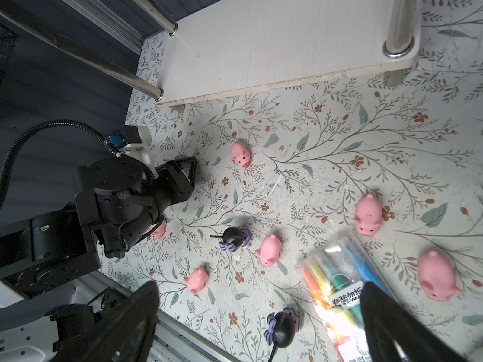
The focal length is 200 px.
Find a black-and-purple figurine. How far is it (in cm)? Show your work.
Pixel: (235, 236)
Endpoints: (227, 228), (236, 249)
Span in the image = sqrt((236 - 227)**2 + (249 - 228)**2) = 23 px
Actual span ~ 3.6 cm
Distance = focal length * actual span / span in the image = 200 * 3.6 / 23 = 31.3 cm
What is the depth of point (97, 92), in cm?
66.6
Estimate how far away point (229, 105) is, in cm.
44.3
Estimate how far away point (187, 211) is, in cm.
45.0
